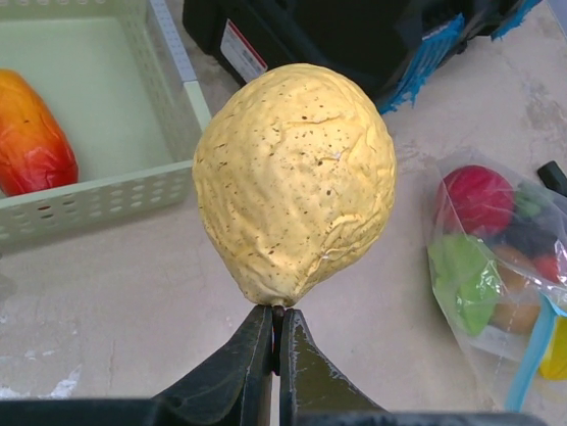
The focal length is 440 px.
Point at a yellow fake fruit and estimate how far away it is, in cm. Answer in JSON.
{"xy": [294, 156], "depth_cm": 13.3}
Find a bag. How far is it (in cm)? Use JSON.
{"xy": [531, 277], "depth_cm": 34.2}
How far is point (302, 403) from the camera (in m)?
0.073
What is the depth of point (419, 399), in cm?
39.3
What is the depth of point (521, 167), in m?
0.551
